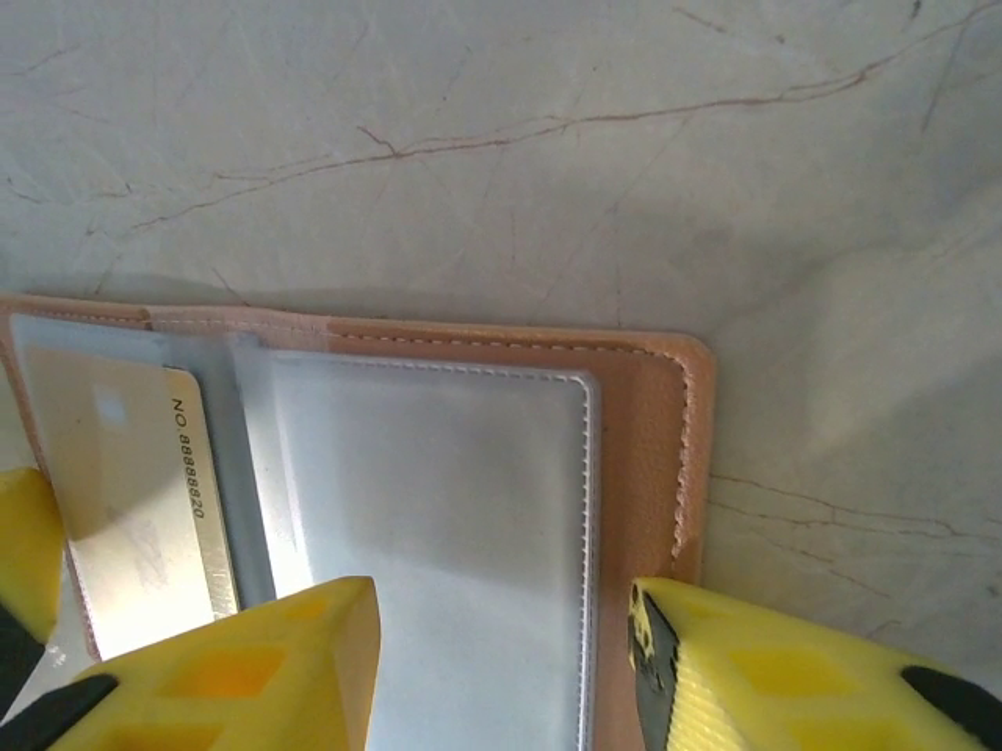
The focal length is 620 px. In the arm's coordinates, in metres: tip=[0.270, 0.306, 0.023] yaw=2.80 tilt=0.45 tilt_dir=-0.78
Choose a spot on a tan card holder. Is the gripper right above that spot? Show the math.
Tan card holder: at (652, 376)
Going straight down, the gripper lands at: (529, 571)
Offset right in the picture ≈ 0.018 m
Offset up in the picture ≈ 0.035 m
Picture right, in the arm's axes = (cos(yaw), sin(yaw)) = (cos(2.80), sin(2.80)) = (-0.942, 0.335)
Picture up, in the arm's axes = (-sin(yaw), cos(yaw)) = (-0.335, -0.942)
Move = offset right * picture right + offset up * picture up = 0.018 * (-0.942, 0.335) + 0.035 * (-0.335, -0.942) = (-0.029, -0.027) m
Target = tip + move = (0.270, 0.306) + (-0.029, -0.027) = (0.241, 0.279) m
Length of the move = sqrt((-0.029)^2 + (-0.027)^2) = 0.040 m
Lined up (within 0.02 m)? 0.040 >= 0.02, so no
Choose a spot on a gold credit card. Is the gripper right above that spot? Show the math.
Gold credit card: at (127, 452)
Going straight down, the gripper lands at: (529, 571)
Offset right in the picture ≈ -0.093 m
Offset up in the picture ≈ 0.007 m
Picture right, in the arm's axes = (cos(yaw), sin(yaw)) = (cos(2.80), sin(2.80)) = (-0.942, 0.335)
Picture up, in the arm's axes = (-sin(yaw), cos(yaw)) = (-0.335, -0.942)
Move = offset right * picture right + offset up * picture up = -0.093 * (-0.942, 0.335) + 0.007 * (-0.335, -0.942) = (0.085, -0.038) m
Target = tip + move = (0.270, 0.306) + (0.085, -0.038) = (0.355, 0.268) m
Length of the move = sqrt(0.085^2 + (-0.038)^2) = 0.093 m
Lined up (within 0.02 m)? 0.093 >= 0.02, so no
